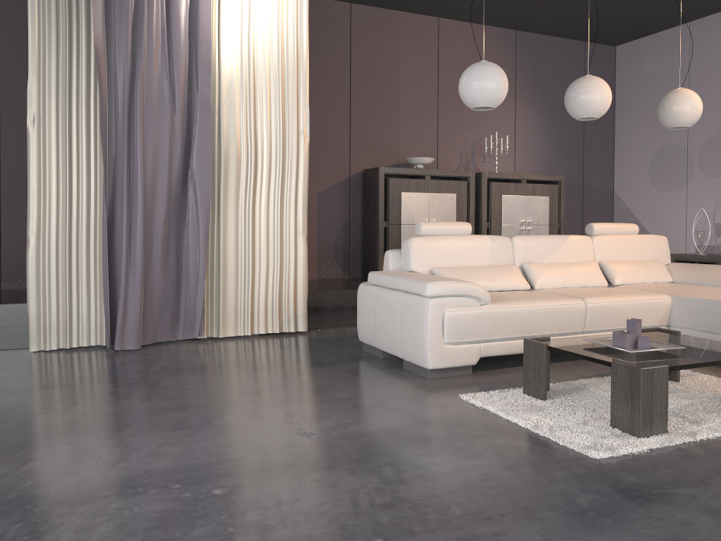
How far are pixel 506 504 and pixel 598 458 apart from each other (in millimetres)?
558

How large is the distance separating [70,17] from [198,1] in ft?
2.70

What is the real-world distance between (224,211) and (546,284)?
2315mm

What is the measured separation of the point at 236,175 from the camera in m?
4.52

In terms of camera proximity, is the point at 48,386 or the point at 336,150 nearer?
the point at 48,386

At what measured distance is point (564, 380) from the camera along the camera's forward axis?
11.0ft

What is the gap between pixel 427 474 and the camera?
2077mm

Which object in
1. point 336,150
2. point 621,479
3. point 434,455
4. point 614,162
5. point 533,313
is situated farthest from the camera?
point 614,162

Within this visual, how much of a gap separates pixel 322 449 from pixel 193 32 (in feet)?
10.3

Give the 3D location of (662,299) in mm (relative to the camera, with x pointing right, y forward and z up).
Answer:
(1927, 3983, -383)

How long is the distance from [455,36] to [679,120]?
278 cm

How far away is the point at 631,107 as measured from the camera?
24.0 feet

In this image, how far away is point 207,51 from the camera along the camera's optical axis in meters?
4.27

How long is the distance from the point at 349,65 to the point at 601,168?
3405 millimetres

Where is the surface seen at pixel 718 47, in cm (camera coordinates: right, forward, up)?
(362, 631, 194)

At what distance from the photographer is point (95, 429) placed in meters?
2.51

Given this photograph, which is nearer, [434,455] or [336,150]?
[434,455]

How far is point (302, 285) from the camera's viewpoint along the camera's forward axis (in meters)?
4.75

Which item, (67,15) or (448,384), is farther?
(67,15)

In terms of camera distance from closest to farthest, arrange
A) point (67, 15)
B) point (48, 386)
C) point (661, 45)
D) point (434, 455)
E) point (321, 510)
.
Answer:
point (321, 510)
point (434, 455)
point (48, 386)
point (67, 15)
point (661, 45)

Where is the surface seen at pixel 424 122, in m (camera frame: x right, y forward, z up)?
(0.66, 6.47, 1.21)

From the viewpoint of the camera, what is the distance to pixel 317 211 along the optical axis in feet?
19.7

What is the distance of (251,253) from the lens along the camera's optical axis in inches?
180
